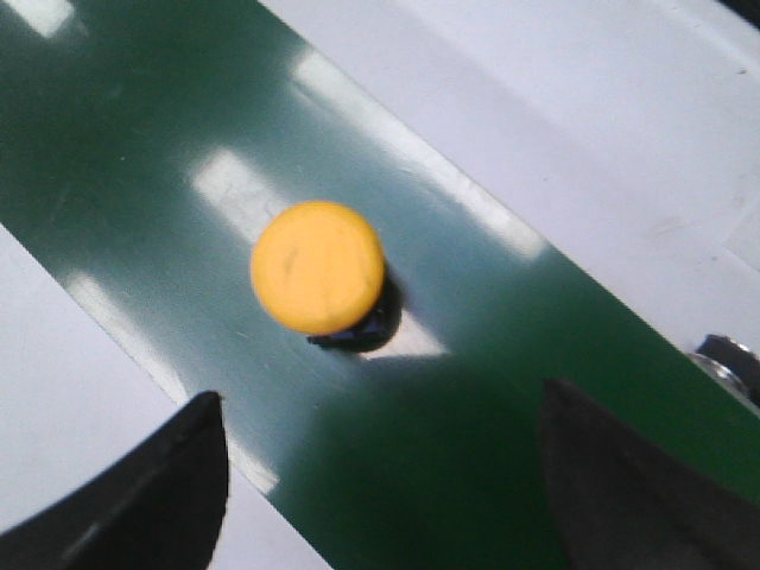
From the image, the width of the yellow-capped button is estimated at 3.1 cm.
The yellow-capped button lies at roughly 12.7 cm from the camera.
